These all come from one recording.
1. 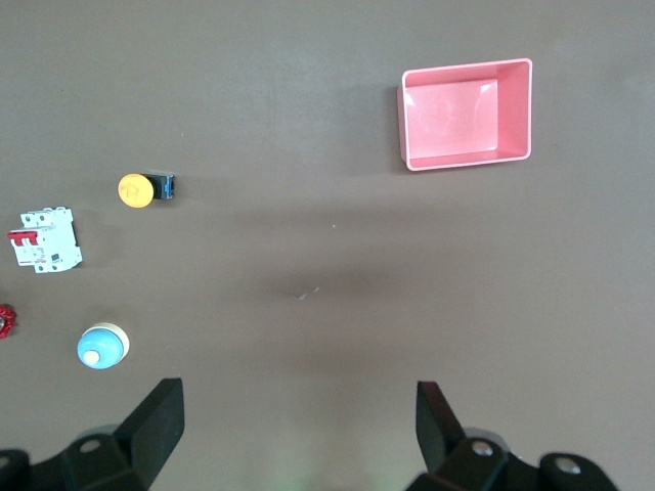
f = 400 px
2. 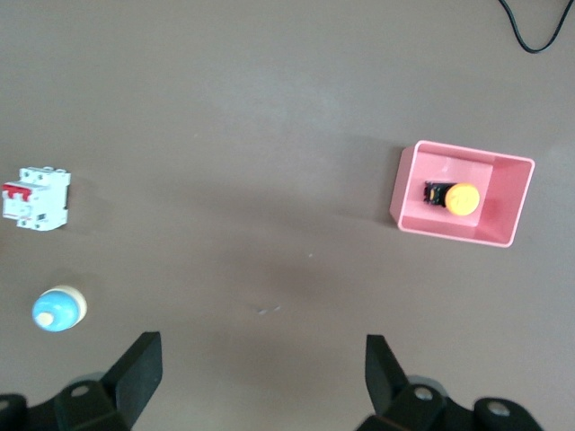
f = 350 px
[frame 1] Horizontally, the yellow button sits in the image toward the left.
